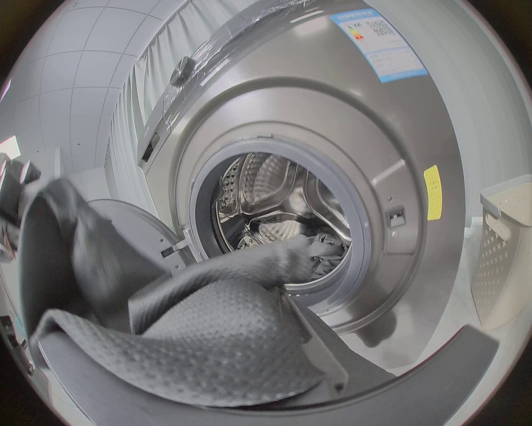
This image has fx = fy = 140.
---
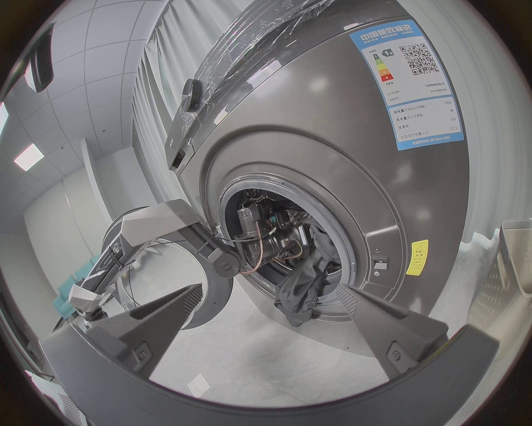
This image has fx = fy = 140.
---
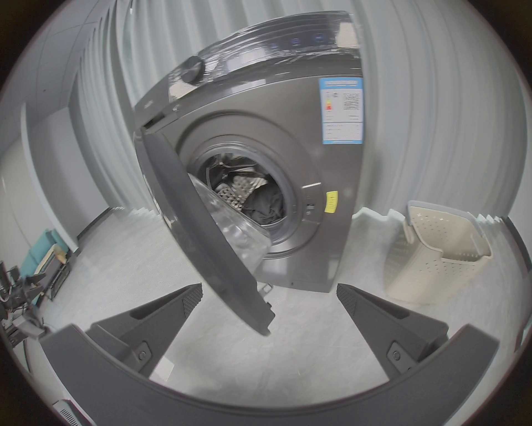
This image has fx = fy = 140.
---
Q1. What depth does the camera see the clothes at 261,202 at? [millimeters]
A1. 538

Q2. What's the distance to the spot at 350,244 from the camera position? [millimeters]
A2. 742

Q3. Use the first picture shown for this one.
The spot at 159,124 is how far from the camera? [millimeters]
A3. 225

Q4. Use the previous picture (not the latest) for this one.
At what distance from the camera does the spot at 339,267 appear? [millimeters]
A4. 307

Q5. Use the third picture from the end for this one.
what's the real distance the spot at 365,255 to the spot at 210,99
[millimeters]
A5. 298

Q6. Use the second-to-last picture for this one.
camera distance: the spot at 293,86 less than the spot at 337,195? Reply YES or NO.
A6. YES

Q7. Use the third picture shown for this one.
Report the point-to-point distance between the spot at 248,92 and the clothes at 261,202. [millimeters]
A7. 375

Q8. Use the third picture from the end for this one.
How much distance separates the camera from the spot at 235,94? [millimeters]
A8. 157

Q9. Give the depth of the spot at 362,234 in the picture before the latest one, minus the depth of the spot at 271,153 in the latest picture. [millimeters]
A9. -125

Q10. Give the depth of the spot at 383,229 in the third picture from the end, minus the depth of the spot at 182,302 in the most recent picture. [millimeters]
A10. 62

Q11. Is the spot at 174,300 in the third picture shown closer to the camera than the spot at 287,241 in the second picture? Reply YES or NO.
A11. YES

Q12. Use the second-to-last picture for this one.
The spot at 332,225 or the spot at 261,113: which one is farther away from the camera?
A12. spot at 332,225

